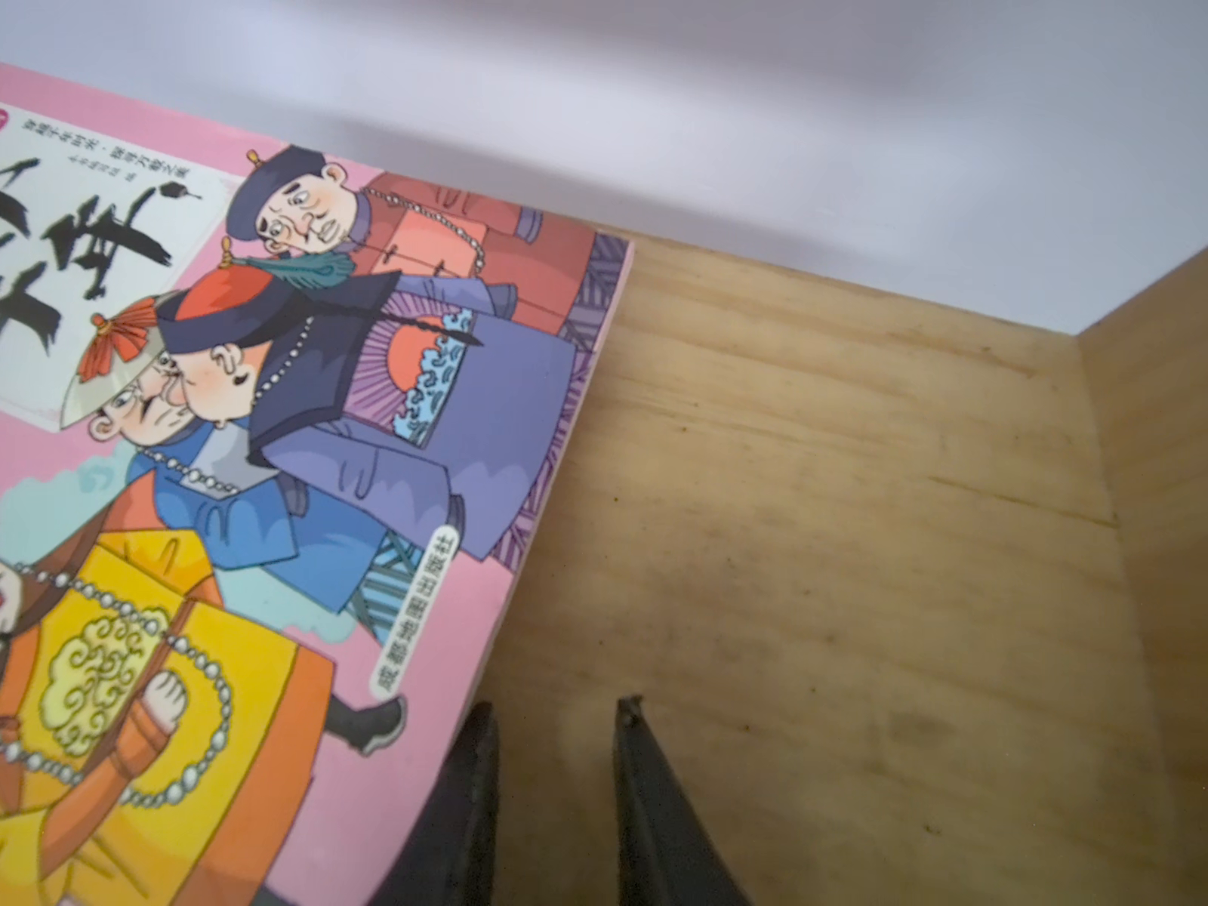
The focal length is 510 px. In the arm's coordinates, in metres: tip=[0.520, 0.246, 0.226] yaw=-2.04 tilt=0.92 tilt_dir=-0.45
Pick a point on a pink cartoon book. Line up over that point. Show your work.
Pink cartoon book: at (217, 363)
Where the gripper would land: (552, 732)
Gap right in the picture: about -0.073 m
Gap up in the picture: about 0.067 m
Picture right, in the arm's axes = (cos(yaw), sin(yaw)) = (cos(-2.04), sin(-2.04)) = (-0.452, -0.892)
Picture up, in the arm's axes = (-sin(yaw), cos(yaw)) = (0.892, -0.452)
Move = gap right * picture right + gap up * picture up = -0.073 * (-0.452, -0.892) + 0.067 * (0.892, -0.452) = (0.093, 0.035) m
New position = tip + move = (0.520, 0.246) + (0.093, 0.035) = (0.613, 0.281) m
Distance to move = sqrt(0.093^2 + 0.035^2) = 0.099 m
Lined up to begin with (within 0.02 m)? 0.099 >= 0.02, so no
